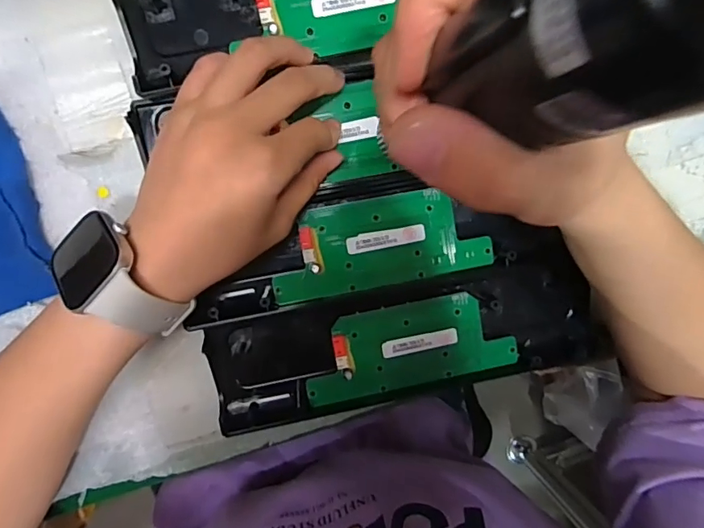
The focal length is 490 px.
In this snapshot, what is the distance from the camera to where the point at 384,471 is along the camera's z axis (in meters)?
0.313

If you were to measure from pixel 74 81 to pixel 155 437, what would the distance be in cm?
22.2

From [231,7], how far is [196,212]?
139mm

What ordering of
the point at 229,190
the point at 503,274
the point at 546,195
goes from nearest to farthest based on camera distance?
the point at 546,195, the point at 229,190, the point at 503,274

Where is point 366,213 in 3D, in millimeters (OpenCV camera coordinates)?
(9, -31, 297)

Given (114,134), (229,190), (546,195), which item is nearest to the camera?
(546,195)

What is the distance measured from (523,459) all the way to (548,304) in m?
0.998

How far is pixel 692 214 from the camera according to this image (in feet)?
1.094

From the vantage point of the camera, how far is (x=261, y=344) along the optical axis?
0.307 meters

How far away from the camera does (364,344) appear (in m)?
0.306

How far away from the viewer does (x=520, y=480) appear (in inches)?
46.30

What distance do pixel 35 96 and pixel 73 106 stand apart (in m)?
0.021

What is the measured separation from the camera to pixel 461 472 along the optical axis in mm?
308

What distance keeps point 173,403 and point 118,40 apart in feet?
0.724

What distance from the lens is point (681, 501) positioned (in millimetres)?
239

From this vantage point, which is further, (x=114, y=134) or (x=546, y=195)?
(x=114, y=134)

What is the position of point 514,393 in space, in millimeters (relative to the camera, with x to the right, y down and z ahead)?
(405, 324, 1210)

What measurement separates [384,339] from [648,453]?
16.0 centimetres

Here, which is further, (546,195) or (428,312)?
(428,312)

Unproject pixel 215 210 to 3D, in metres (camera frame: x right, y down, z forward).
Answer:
(-0.062, -0.024, 0.221)

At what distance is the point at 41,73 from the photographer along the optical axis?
11.01 inches

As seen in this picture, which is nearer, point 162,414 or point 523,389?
point 162,414

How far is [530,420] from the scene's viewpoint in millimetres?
1178
